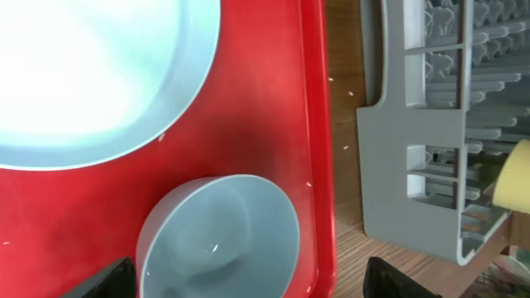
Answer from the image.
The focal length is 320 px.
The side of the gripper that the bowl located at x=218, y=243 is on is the left.
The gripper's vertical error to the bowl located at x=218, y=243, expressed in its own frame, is 0.10 m down.
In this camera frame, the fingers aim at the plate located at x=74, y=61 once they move up.
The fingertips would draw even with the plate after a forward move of 0.11 m.
